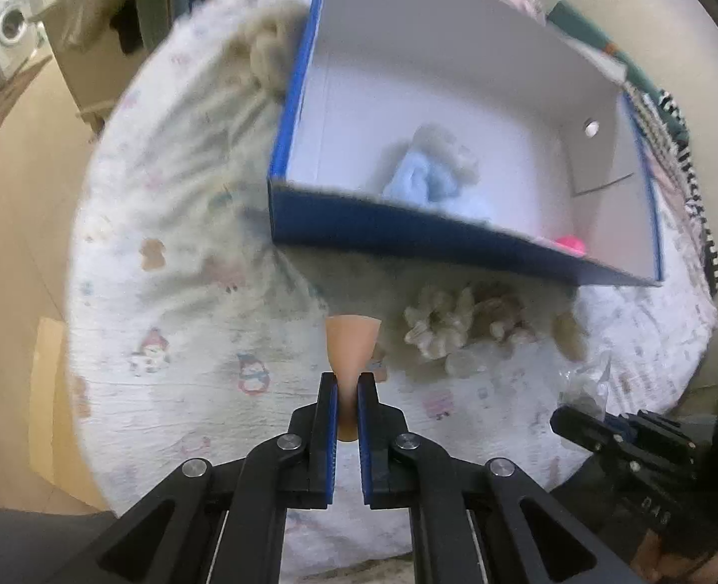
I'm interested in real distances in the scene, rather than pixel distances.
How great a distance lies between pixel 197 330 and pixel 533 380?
0.271 meters

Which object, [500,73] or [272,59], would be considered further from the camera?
[500,73]

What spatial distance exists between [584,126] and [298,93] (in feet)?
1.214

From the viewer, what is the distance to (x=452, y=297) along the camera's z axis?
0.236 metres

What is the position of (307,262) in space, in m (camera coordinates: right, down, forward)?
(-0.036, -0.021, 0.212)

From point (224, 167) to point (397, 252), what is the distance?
15.3 cm

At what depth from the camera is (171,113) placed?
0.211 metres

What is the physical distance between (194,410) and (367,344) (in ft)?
0.415

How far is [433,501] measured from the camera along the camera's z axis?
0.052 metres

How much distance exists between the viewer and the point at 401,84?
0.826 feet

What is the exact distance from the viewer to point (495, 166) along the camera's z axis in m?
0.271

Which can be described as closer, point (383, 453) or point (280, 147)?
point (383, 453)

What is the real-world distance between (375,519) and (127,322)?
0.214m

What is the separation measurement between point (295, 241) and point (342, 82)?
0.167 meters

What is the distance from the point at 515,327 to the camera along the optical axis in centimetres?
20.8

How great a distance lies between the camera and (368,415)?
0.286ft

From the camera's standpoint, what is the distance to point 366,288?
0.219m

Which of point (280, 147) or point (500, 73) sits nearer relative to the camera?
point (280, 147)

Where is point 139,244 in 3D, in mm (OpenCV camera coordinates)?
(-158, -36, 181)

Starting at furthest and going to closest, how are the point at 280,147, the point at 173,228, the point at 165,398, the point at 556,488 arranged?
1. the point at 556,488
2. the point at 173,228
3. the point at 165,398
4. the point at 280,147

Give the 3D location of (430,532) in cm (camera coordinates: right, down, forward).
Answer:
(1.4, 4.4, 4.3)

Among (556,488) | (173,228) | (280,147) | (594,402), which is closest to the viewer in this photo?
(280,147)

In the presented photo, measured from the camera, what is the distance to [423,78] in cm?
25.8
